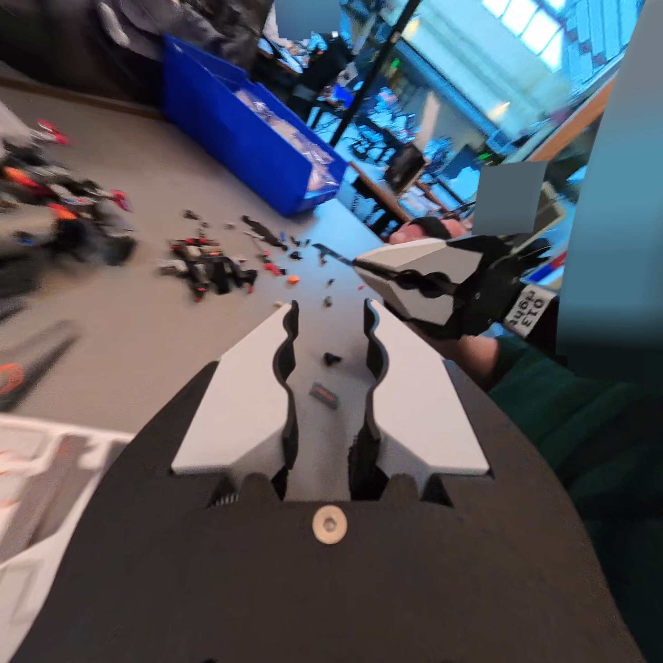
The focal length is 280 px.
Which is closest to the camera between the point at (x=498, y=262) and the point at (x=39, y=97)? Pretty sure it's the point at (x=498, y=262).
Checking: how far is the point at (x=179, y=642) from my camera right now? Give it in centimeters. 3.8 cm, roughly.
Is the point at (x=3, y=362) or the point at (x=541, y=38) the nearer one? The point at (x=3, y=362) is nearer.
Distance from camera to the point at (x=308, y=571): does it exceed 1.7 cm? Yes
What depth would a depth sensor at the camera report for the point at (x=310, y=371)? Give it in centimeters. 30.3 cm from the camera.
